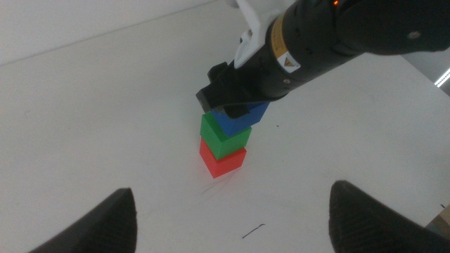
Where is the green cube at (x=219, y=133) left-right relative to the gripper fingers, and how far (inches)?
left by 0.4 inches
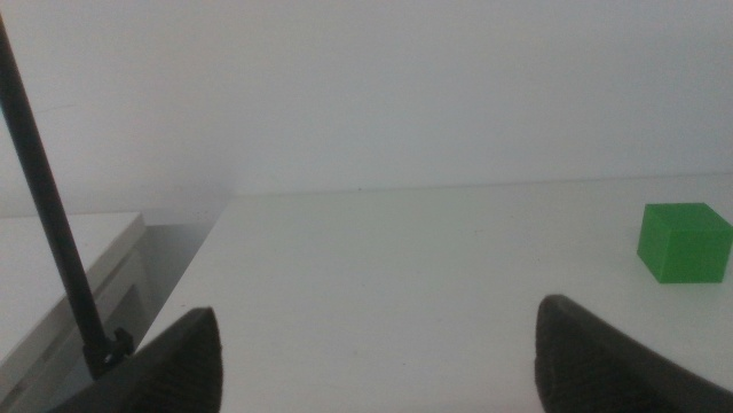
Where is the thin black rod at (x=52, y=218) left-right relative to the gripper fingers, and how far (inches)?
left by 9.7 inches
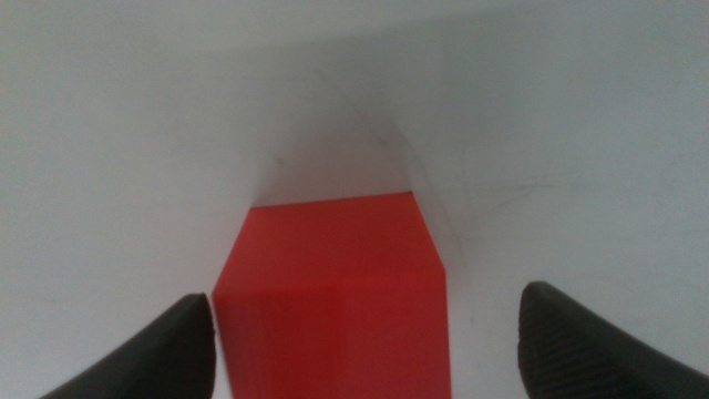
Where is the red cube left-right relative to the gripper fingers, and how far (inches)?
left by 0.4 inches
